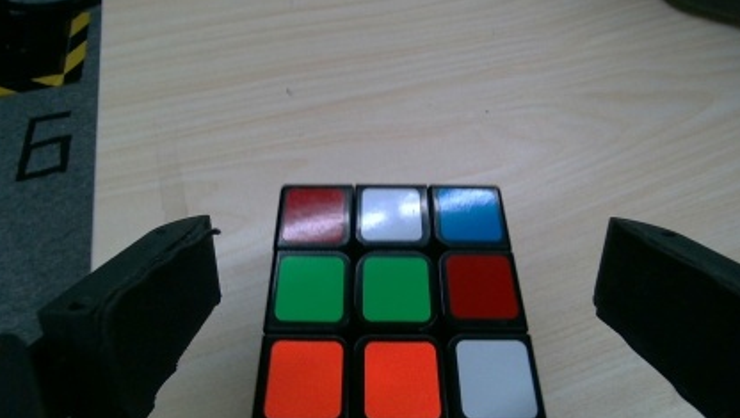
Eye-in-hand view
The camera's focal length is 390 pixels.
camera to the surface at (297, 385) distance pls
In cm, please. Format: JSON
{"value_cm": 6.5}
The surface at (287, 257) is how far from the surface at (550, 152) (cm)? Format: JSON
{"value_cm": 15.1}
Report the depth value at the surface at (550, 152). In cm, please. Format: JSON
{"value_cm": 18.1}
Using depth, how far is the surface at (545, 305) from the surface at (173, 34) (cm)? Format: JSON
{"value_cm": 23.4}
